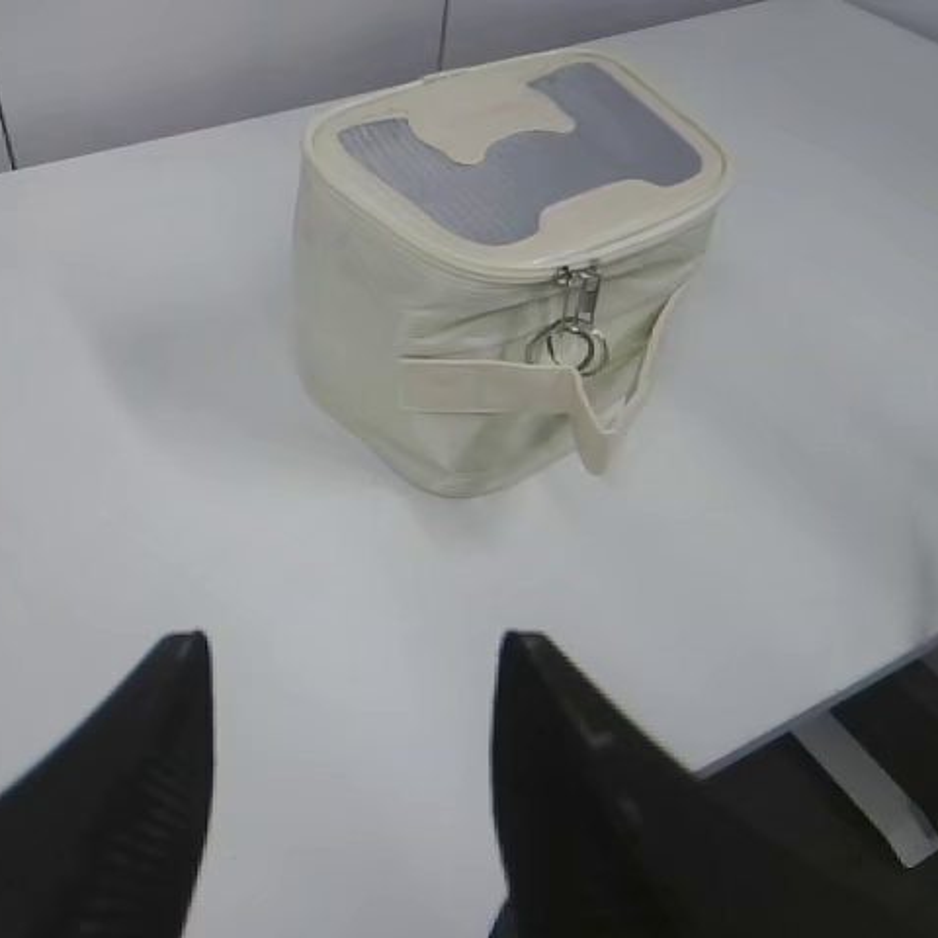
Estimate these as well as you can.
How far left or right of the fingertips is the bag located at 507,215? right by 7.0 cm
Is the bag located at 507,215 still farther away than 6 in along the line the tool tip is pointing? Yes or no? yes
